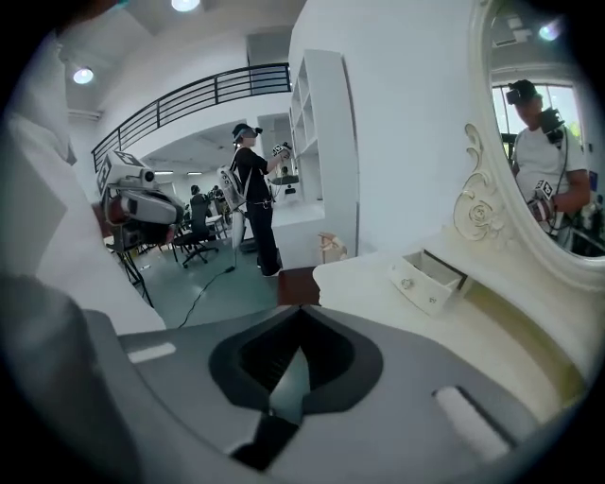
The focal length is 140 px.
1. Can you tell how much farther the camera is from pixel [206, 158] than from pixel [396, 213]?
10.8 ft
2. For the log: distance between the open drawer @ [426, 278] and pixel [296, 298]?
2.4 ft
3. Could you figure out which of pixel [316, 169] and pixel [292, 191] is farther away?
Pixel [292, 191]
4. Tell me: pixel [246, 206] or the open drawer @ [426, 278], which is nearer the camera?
The open drawer @ [426, 278]
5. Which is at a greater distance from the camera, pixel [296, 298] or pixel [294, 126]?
Pixel [294, 126]
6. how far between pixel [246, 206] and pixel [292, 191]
3.8 ft
